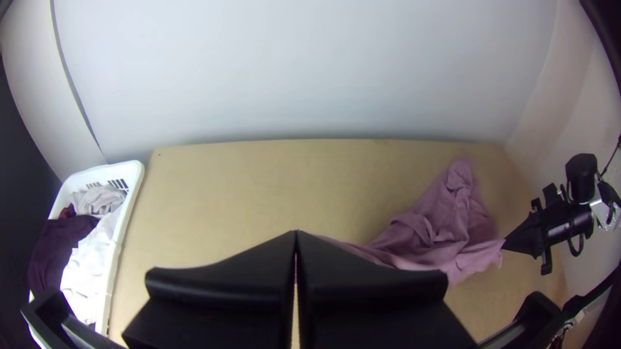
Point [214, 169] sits 47.1 cm from the camera.
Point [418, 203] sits 42.8 cm from the camera.
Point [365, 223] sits 39.6 cm from the camera.
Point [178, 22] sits 37.7 cm from the camera.
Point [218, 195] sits 42.5 cm from the camera.
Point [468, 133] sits 68.1 cm from the camera.
